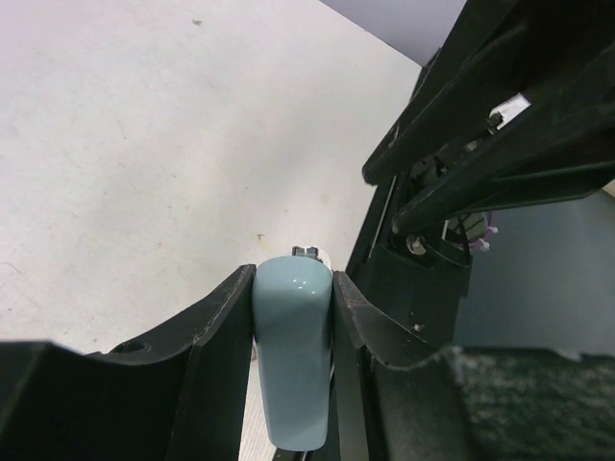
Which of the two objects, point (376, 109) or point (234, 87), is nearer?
point (234, 87)

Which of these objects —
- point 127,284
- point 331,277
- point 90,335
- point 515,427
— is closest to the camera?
point 515,427

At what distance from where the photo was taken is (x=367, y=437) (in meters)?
0.066

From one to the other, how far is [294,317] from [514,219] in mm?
559

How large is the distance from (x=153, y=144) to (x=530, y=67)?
1.261ft

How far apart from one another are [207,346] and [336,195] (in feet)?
1.360

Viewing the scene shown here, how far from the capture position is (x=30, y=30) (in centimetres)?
42.2

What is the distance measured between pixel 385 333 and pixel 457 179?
0.227 ft

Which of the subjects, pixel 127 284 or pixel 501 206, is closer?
pixel 501 206

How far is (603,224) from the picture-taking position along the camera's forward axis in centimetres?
64.9

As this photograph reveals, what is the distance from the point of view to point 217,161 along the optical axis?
44.1cm

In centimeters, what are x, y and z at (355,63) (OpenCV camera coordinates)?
(7.7, -26.4, 58.1)

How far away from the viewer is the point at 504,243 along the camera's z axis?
0.554 metres

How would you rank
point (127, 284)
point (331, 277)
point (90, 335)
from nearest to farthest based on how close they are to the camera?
point (331, 277), point (90, 335), point (127, 284)

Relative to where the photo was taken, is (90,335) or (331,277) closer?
(331,277)

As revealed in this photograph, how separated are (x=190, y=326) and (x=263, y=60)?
508 millimetres

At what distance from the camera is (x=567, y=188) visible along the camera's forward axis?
144 mm

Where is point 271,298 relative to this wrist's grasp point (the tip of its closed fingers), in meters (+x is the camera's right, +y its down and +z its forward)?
(-0.006, 0.004, -0.025)

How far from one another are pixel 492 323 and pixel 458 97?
1.455 ft

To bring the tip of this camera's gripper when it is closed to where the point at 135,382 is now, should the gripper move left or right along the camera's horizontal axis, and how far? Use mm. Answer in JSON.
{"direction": "left", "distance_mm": 16}

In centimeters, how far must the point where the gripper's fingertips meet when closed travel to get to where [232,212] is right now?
28.9

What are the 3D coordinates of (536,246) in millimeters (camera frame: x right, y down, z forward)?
(354, 18, 574)

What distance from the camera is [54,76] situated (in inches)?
16.20

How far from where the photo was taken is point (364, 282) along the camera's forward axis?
452 mm

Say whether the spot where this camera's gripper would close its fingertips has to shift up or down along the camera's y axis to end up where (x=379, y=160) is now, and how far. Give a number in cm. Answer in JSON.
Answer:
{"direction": "up", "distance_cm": 4.6}

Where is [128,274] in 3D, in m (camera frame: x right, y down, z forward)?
(-0.172, 0.038, 0.365)

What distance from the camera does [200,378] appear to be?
7.3 centimetres
